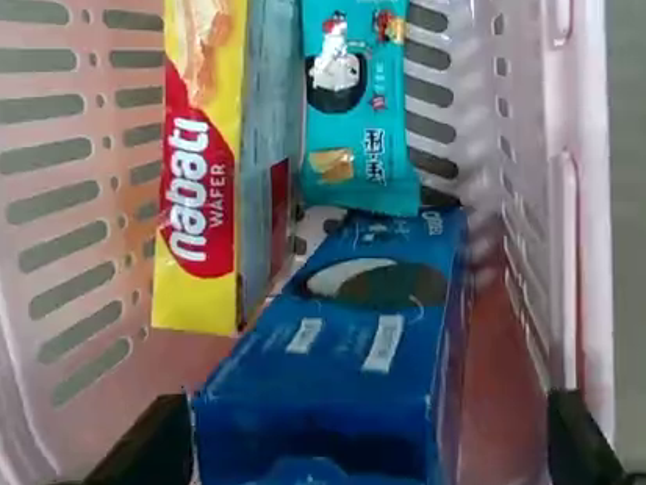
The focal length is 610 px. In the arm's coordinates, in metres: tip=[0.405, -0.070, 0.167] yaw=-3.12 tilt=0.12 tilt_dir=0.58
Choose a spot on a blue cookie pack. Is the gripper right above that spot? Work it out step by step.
Blue cookie pack: pixel (352, 387)
Where the gripper would land: (375, 396)
Error right in the image ≈ -0.004 m
Error up in the image ≈ 0.007 m
Image right, in the arm's axes = (cos(yaw), sin(yaw)) = (cos(-3.12), sin(-3.12)) = (-1.000, -0.022)
Image up, in the arm's axes = (-sin(yaw), cos(yaw)) = (0.022, -1.000)
Move = error right · image right + error up · image up = -0.004 · (-1.000, -0.022) + 0.007 · (0.022, -1.000) = (0.004, -0.007) m
Target = tip + move = (0.405, -0.070) + (0.004, -0.007) = (0.409, -0.077) m
Distance to move = √(0.004² + (-0.007)²) = 0.008 m
Lined up (within 0.02 m)? 0.008 < 0.02, so yes
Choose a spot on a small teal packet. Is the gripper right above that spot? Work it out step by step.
Small teal packet: pixel (357, 72)
Where the gripper would land: (375, 396)
Error right in the image ≈ -0.026 m
Error up in the image ≈ 0.083 m
Image right, in the arm's axes = (cos(yaw), sin(yaw)) = (cos(-3.12), sin(-3.12)) = (-1.000, -0.022)
Image up, in the arm's axes = (-sin(yaw), cos(yaw)) = (0.022, -1.000)
Move = error right · image right + error up · image up = -0.026 · (-1.000, -0.022) + 0.083 · (0.022, -1.000) = (0.028, -0.082) m
Target = tip + move = (0.405, -0.070) + (0.028, -0.082) = (0.433, -0.152) m
Distance to move = √(0.028² + (-0.082)²) = 0.087 m
Lined up (within 0.02 m)? 0.087 ≥ 0.02, so no
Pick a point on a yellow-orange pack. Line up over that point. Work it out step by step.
Yellow-orange pack: pixel (216, 72)
Where the gripper would land: (375, 396)
Error right in the image ≈ -0.065 m
Error up in the image ≈ 0.082 m
Image right, in the arm's axes = (cos(yaw), sin(yaw)) = (cos(-3.12), sin(-3.12)) = (-1.000, -0.022)
Image up, in the arm's axes = (-sin(yaw), cos(yaw)) = (0.022, -1.000)
Move = error right · image right + error up · image up = -0.065 · (-1.000, -0.022) + 0.082 · (0.022, -1.000) = (0.067, -0.081) m
Target = tip + move = (0.405, -0.070) + (0.067, -0.081) = (0.472, -0.151) m
Distance to move = √(0.067² + (-0.081)²) = 0.105 m
Already lined up (within 0.02 m)? 0.105 ≥ 0.02, so no
